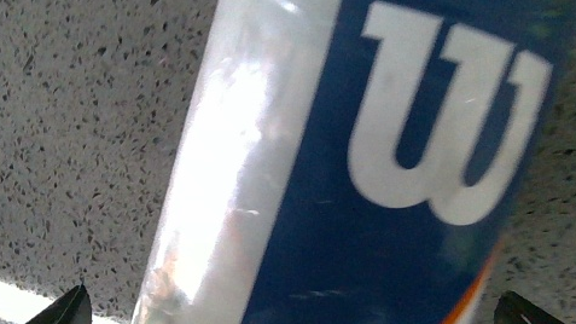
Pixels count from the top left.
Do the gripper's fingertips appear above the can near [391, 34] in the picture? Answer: No.
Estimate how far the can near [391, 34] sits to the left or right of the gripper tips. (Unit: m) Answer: Something like 0.015 m to the right.
